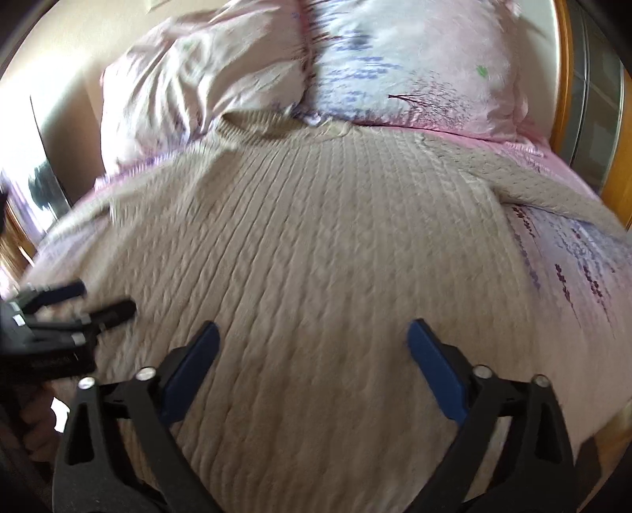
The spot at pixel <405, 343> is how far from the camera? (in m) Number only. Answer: 0.111
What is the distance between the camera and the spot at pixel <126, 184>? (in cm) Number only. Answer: 35.7
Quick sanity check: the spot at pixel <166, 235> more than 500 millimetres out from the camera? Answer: No.
